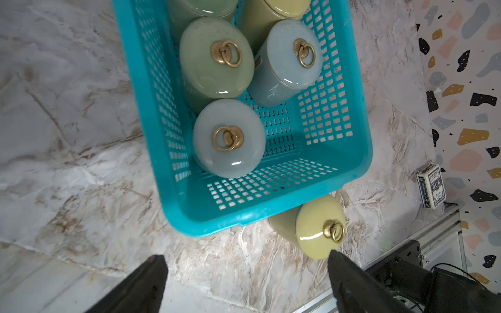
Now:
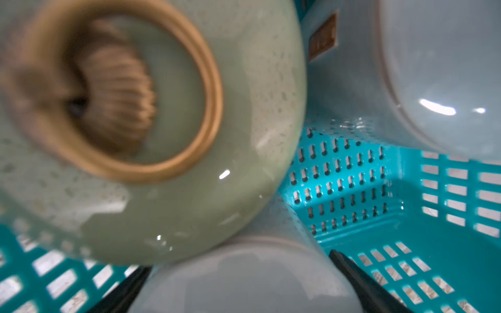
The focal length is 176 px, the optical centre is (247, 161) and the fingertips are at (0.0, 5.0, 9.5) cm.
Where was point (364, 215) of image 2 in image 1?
[285, 149]
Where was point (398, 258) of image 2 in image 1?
[304, 162]
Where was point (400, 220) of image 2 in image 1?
[300, 151]
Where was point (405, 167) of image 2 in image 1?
[298, 126]
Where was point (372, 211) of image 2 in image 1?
[288, 147]
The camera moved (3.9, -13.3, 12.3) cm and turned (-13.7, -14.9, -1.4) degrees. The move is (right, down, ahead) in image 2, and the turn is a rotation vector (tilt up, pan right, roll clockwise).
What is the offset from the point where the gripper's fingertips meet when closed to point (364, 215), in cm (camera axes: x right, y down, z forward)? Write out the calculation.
Same point in image 1: (285, 149)
Lens distortion: small
Corrected for the turn = (285, 149) rotated by (13.7, 14.9, 1.4) degrees = (341, 103)
Shift in y = 103 - 215 = -112 px
Pixels from centre = 103 - 161 = -58 px
Depth = (focal length * move down - pixels from centre * move ahead) / shift = (176 * (-13.3) - (-58) * 12.3) / (-112) = (-2340.8 - (-713.4)) / (-112) = -1627.4 / (-112) = 14.5 cm
Right of the camera ~ 9.6 cm
Down from the camera ~ 4.2 cm
Offset = (right, down, depth) - fingertips = (9.6, 4.2, 14.5) - (0.0, 5.0, 9.5) = (9.6, -0.8, 5.0) cm
Between the fingers? no
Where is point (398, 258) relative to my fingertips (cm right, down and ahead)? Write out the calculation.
Same point in image 1: (304, 162)
Lens distortion: small
Corrected for the turn = (304, 162) rotated by (13.7, 14.9, 1.4) degrees = (364, 118)
Shift in y = 118 - 258 = -140 px
Pixels from centre = 118 - 161 = -43 px
Depth = (focal length * move down - pixels from centre * move ahead) / shift = (176 * (-13.3) - (-43) * 12.3) / (-140) = (-2340.8 - (-528.9)) / (-140) = -1811.9 / (-140) = 12.9 cm
Right of the camera ~ 11.1 cm
Down from the camera ~ 6.6 cm
Offset = (right, down, depth) - fingertips = (11.1, 6.6, 12.9) - (0.0, 5.0, 9.5) = (11.1, 1.6, 3.4) cm
Between the fingers? no
